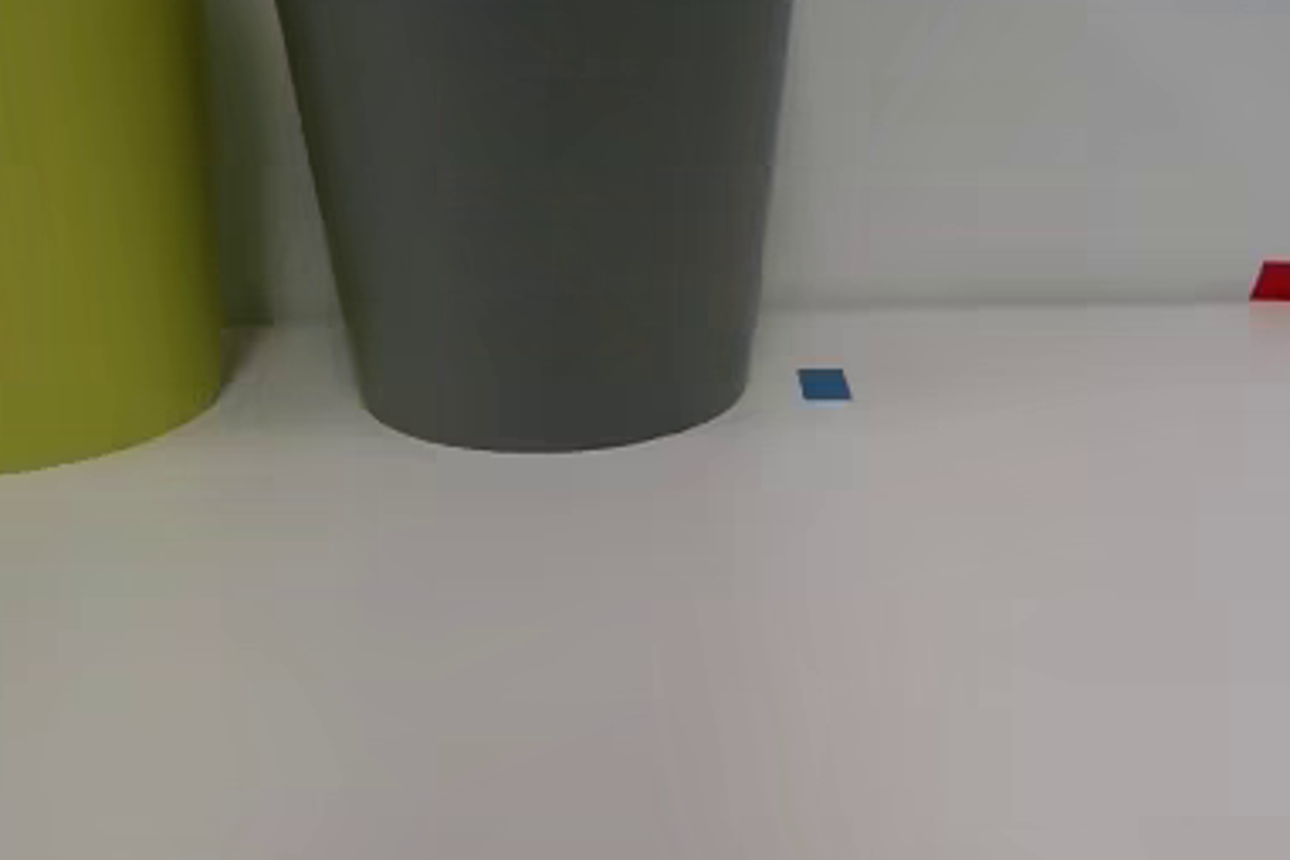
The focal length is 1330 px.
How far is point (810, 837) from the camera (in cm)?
28.4
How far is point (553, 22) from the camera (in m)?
0.400
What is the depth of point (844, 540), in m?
0.410
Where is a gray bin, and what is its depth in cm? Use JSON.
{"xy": [533, 25], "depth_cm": 40.0}
